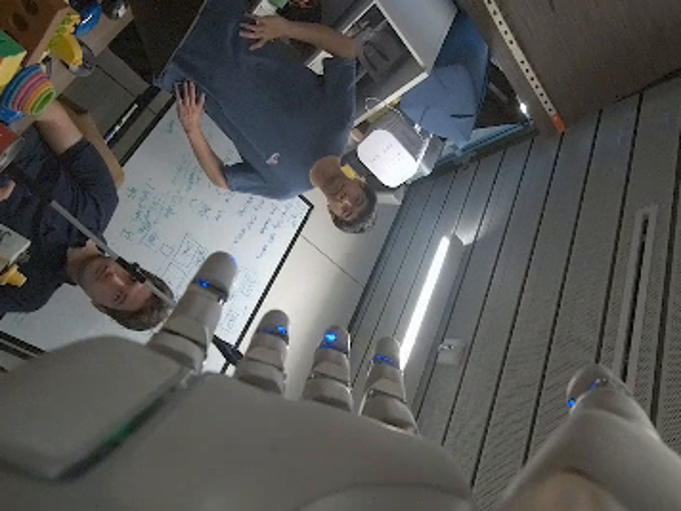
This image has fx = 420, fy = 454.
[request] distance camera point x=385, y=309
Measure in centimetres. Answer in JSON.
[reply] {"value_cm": 236.9}
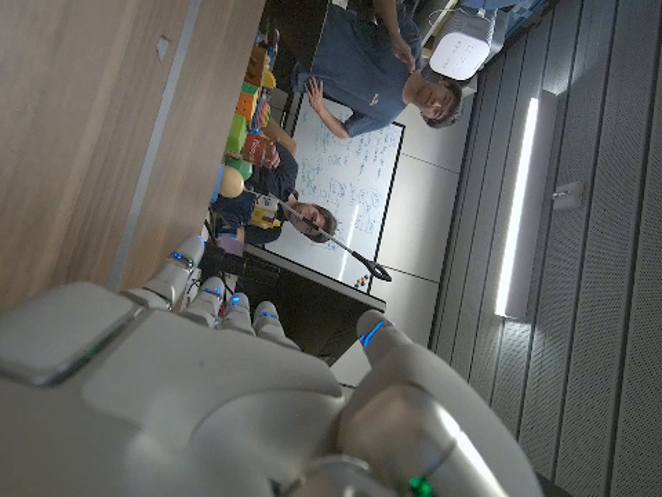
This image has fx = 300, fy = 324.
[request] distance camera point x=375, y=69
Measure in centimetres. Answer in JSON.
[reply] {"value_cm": 144.5}
